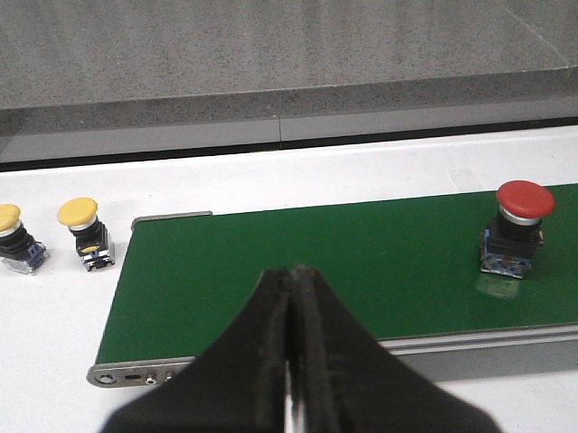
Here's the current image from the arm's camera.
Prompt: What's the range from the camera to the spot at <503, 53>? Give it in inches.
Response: approx. 23.7 in

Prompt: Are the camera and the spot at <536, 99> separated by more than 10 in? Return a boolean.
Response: true

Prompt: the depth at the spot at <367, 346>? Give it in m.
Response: approx. 0.075 m

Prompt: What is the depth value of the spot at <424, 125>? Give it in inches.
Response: approx. 24.6 in

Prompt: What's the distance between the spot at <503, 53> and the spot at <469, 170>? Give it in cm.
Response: approx. 17.3 cm

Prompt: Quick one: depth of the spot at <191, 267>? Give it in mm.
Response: approx. 386 mm

